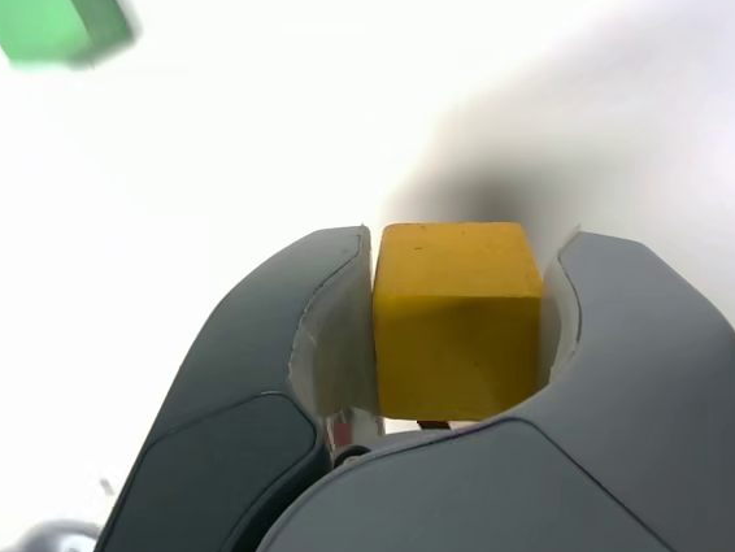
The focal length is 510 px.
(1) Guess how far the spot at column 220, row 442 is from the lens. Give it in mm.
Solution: Its depth is about 69mm.
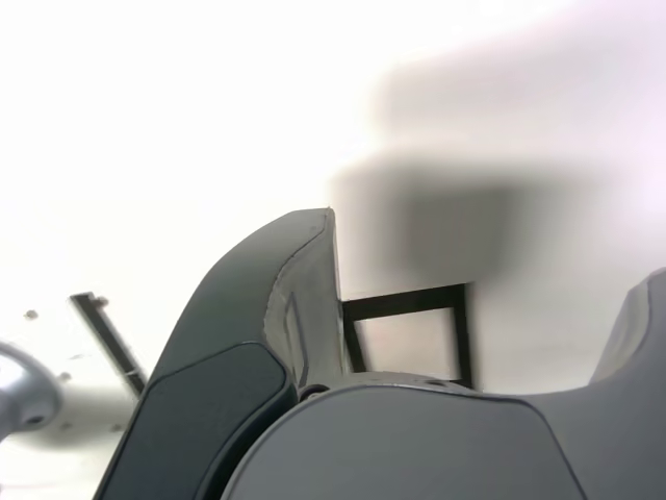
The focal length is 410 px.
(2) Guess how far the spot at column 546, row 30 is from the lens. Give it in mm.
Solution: Its depth is about 196mm.
